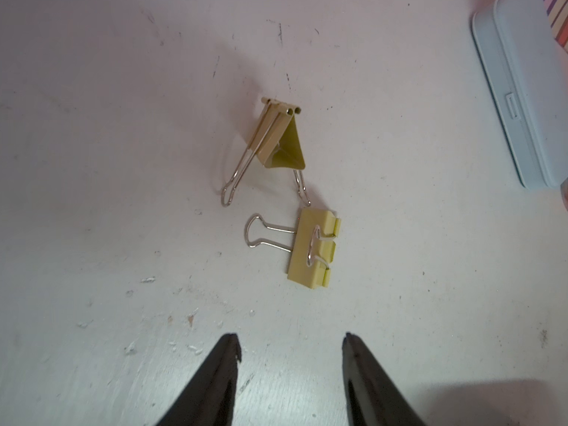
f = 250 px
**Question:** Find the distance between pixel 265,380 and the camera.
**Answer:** 180 mm

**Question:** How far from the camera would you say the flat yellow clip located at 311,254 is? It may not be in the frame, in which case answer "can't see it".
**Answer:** 176 mm

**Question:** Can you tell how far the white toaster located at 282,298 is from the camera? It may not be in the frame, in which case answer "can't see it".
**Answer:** can't see it

